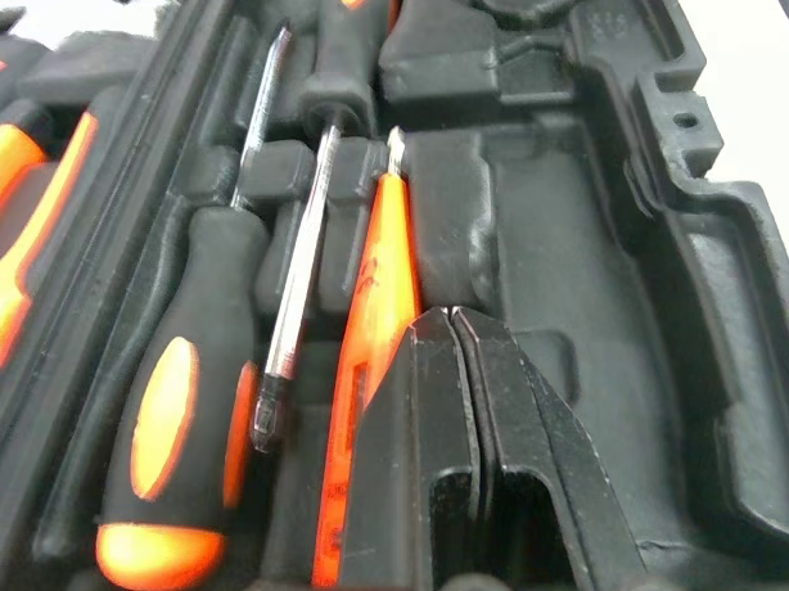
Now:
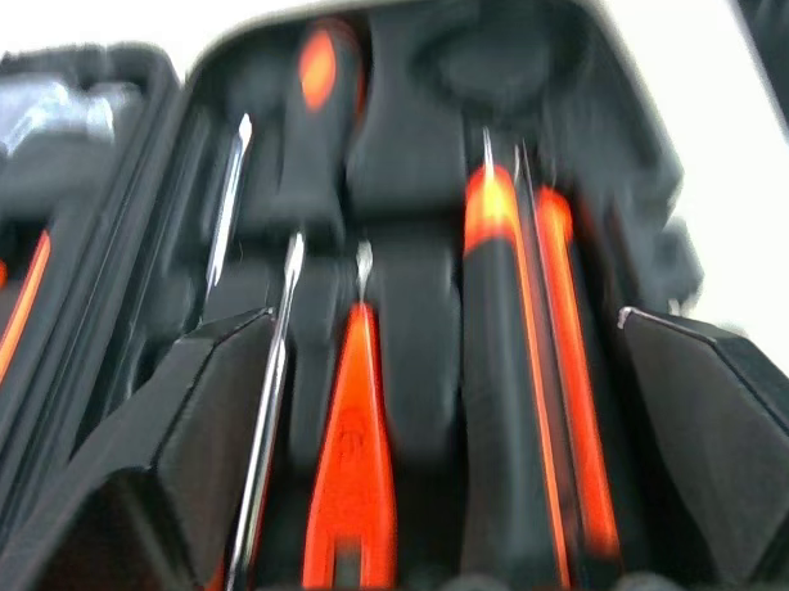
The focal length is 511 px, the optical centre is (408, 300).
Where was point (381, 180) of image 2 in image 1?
[414, 72]
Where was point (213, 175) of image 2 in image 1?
[249, 74]
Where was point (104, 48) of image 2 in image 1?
out of view
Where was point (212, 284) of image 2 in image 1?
[246, 160]
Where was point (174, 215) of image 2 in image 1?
[210, 102]
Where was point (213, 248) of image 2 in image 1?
[247, 133]
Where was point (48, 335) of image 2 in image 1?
[87, 188]
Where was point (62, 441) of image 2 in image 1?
[98, 277]
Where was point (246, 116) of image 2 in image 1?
[281, 28]
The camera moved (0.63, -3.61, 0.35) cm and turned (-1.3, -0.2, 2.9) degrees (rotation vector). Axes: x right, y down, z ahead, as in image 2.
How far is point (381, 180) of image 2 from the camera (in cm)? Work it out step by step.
Same point in image 1: (414, 72)
Lens distortion: small
Corrected for the turn = (414, 72) rotated by (1.3, 0.2, -2.9) degrees = (404, 58)
Parallax in y = 58 - 180 = -122 px
Pixels from centre = 58 - 300 = -242 px
Depth = (focal length × move down - pixels from centre × move ahead) / parallax = (511 × (-3.61) - (-242) × 0.35) / (-122) = (-1844.71 - (-84.7)) / (-122) = -1760.01 / (-122) = 14.4 cm
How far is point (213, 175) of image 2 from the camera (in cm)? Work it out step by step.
Same point in image 1: (249, 74)
Lens distortion: small
Corrected for the turn = (249, 74) rotated by (1.3, 0.2, -2.9) degrees = (238, 69)
Parallax in y = 69 - 175 = -106 px
Pixels from centre = 69 - 300 = -231 px
Depth = (focal length × move down - pixels from centre × move ahead) / parallax = (511 × (-3.61) - (-231) × 0.35) / (-106) = (-1844.71 - (-80.85)) / (-106) = -1763.86 / (-106) = 16.6 cm
